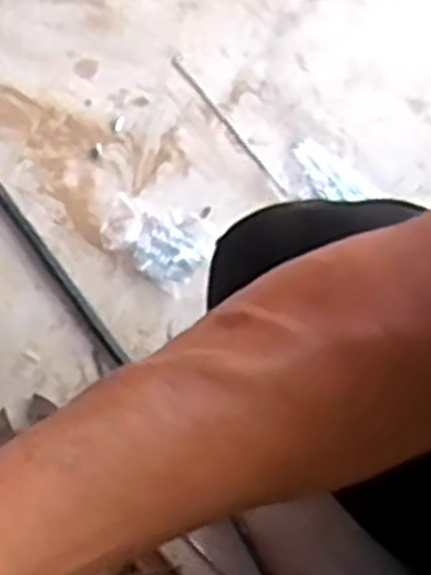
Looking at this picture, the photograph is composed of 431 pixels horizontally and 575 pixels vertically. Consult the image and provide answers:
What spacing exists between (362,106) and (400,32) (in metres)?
0.127

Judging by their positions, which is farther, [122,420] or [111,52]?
[111,52]

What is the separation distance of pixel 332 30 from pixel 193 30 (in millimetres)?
176

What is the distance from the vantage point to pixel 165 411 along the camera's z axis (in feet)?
0.986

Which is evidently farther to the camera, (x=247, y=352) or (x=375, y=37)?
(x=375, y=37)

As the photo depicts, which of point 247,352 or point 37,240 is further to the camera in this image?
point 37,240

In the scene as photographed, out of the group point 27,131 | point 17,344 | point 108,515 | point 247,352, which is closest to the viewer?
point 108,515

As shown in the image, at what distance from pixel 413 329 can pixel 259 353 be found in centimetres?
6.5

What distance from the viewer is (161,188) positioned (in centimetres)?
99.3

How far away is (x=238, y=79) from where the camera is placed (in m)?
1.062

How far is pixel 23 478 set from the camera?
26.7 centimetres

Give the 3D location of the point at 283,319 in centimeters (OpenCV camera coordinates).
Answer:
(2.5, 1.2, 33.1)

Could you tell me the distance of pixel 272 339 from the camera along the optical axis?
32.5 centimetres

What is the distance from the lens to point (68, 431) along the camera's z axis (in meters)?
0.280

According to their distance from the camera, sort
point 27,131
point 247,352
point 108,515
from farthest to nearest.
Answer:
point 27,131, point 247,352, point 108,515

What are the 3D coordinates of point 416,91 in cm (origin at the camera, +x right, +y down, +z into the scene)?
(23.7, -23.3, 105.0)

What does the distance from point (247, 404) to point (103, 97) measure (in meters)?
0.805

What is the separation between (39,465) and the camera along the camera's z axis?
270 mm

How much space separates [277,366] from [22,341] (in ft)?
2.068

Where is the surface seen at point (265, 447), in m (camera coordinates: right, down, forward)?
(0.017, 0.057, 0.318)

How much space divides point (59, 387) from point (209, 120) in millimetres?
372

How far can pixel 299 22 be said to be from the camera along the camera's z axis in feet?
3.623

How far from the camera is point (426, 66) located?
1.070 meters
